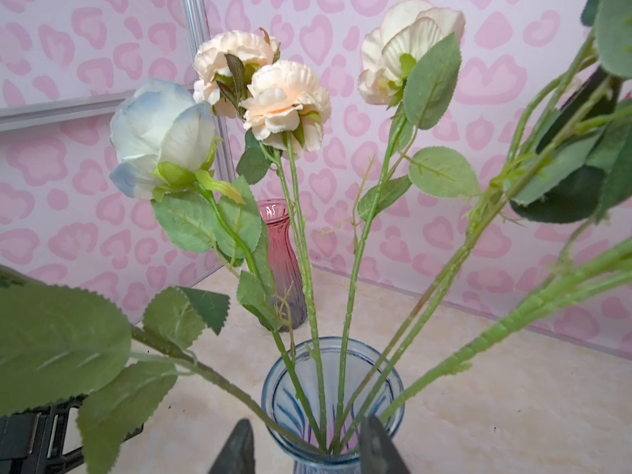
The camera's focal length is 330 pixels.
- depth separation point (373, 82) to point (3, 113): 0.206 m.
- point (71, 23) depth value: 0.571 m.
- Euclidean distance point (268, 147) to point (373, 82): 0.102 m.
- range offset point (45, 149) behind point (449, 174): 0.326 m.
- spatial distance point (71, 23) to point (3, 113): 0.198 m.
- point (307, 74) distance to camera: 0.270 m.
